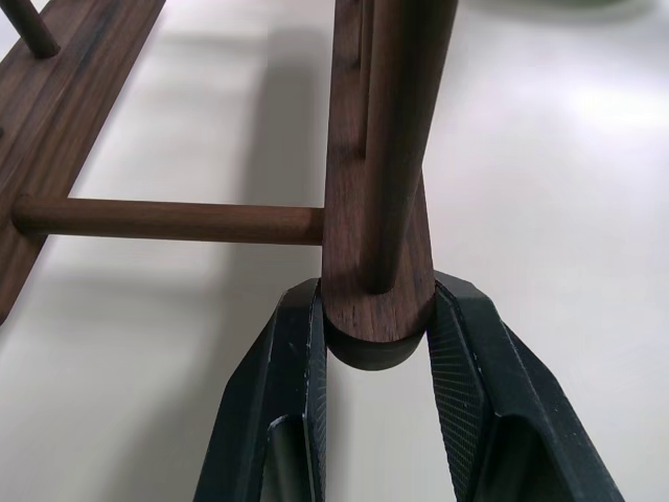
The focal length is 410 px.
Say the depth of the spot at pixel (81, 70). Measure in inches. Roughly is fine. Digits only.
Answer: 6
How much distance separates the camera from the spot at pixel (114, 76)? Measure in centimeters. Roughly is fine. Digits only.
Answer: 17
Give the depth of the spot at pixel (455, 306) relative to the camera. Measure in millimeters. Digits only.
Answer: 78
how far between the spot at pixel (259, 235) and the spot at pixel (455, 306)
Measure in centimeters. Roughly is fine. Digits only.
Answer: 5
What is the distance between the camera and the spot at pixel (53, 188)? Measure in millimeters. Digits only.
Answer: 127
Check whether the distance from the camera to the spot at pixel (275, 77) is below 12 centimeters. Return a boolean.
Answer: false
